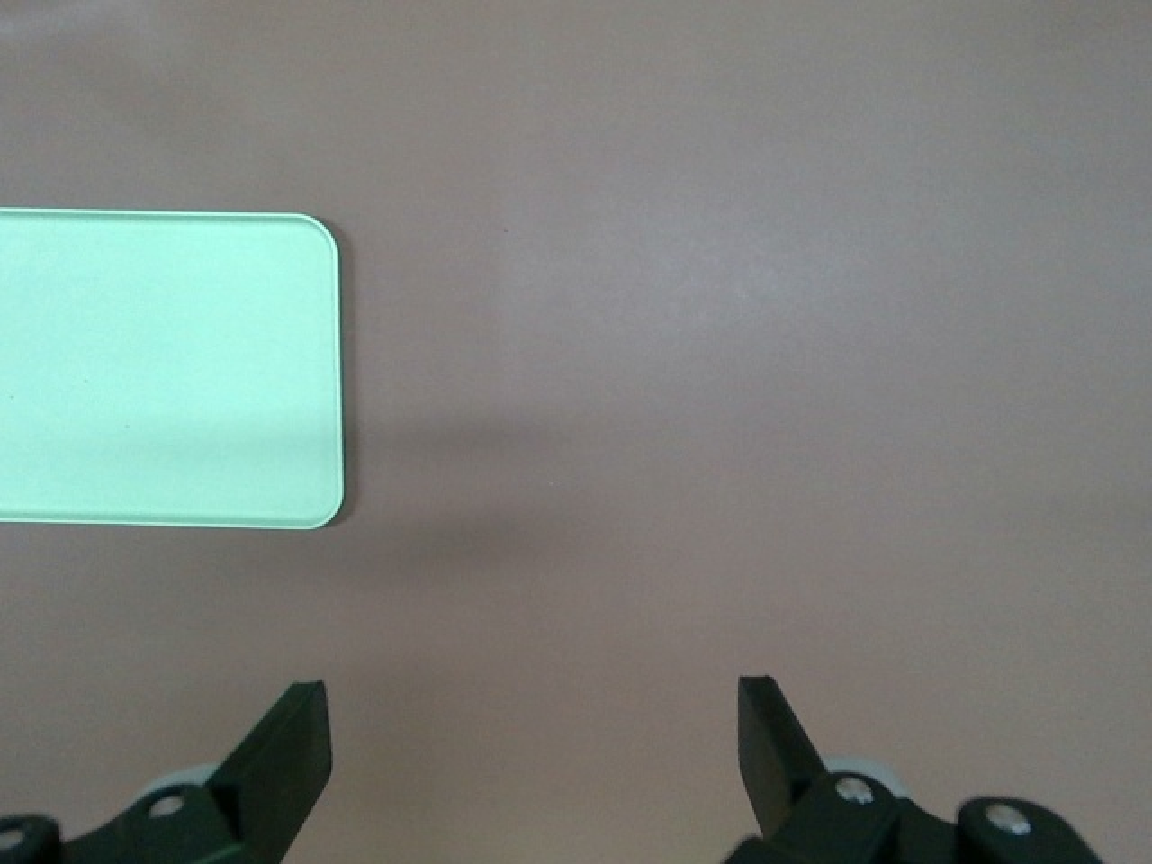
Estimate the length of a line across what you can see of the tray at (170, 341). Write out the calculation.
Real span ≈ 26.6 cm
Opposite edges: (171, 213), (171, 524)
Span in pixels = 524 - 213 = 311 px
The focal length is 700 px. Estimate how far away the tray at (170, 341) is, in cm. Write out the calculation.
Depth = focal length × real span / span in pixels = 700 × 26.6 / 311 = 59.9 cm
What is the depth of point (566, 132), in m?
0.563
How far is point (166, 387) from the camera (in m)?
0.592
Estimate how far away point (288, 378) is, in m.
0.591
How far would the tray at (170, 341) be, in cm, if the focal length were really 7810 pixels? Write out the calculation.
Depth = focal length × real span / span in pixels = 7810 × 26.6 / 311 = 668.0 cm
